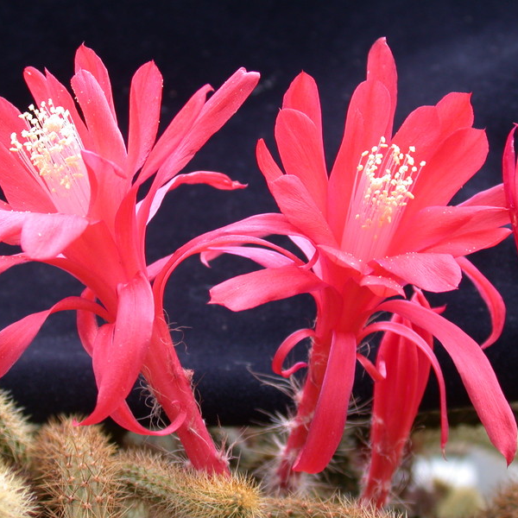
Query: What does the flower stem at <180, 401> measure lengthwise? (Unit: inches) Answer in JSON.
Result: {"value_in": 1.5}
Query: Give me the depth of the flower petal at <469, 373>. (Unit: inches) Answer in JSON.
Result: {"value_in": 9.7}
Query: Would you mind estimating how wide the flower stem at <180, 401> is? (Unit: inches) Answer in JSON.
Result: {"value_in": 0.3}
